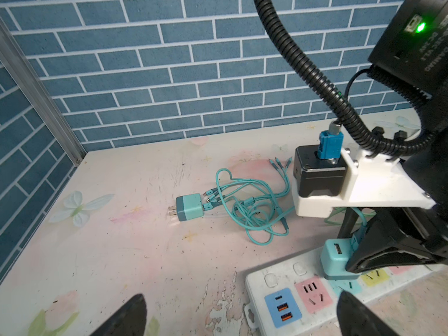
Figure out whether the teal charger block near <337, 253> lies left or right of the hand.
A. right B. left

A. right

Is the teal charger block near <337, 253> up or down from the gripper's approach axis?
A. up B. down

B. down

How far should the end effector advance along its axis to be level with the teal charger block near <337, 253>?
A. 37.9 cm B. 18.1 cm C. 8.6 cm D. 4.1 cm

C. 8.6 cm

